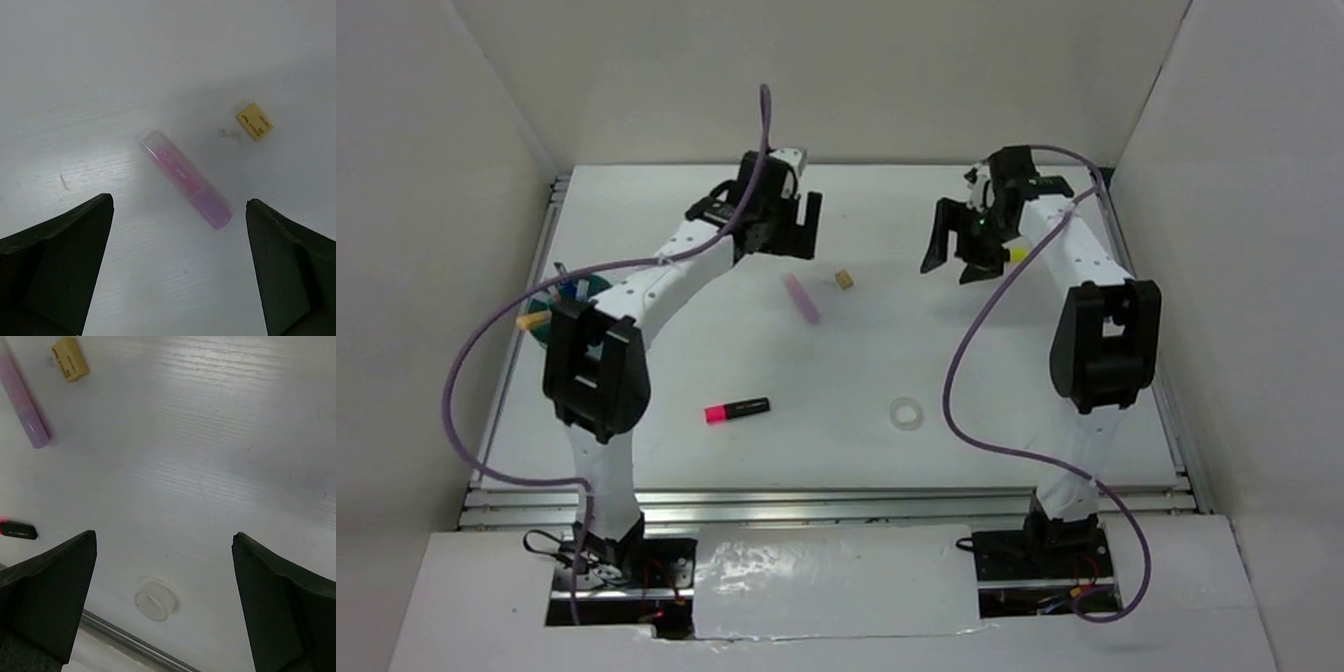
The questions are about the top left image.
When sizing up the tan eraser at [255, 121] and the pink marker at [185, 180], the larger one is the pink marker.
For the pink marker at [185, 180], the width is 0.03 m.
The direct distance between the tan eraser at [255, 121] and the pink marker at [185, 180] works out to 0.09 m.
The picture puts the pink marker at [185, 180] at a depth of 0.29 m.
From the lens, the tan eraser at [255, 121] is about 0.28 m away.
